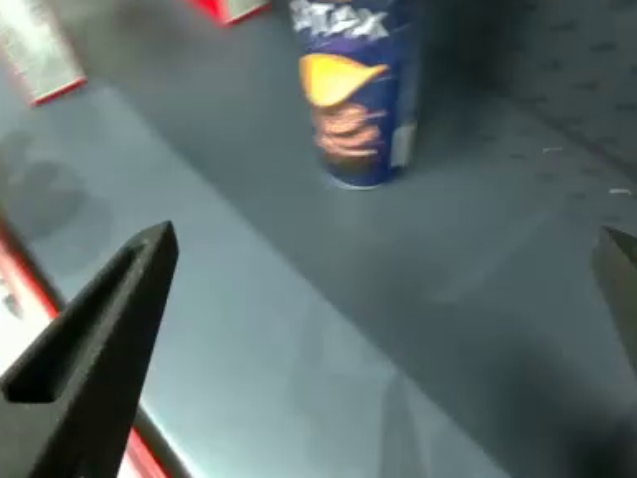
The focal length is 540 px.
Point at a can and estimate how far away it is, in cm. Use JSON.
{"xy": [353, 4], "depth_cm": 27.3}
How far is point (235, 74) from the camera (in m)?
0.467
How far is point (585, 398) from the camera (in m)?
0.320
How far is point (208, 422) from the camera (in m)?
0.309
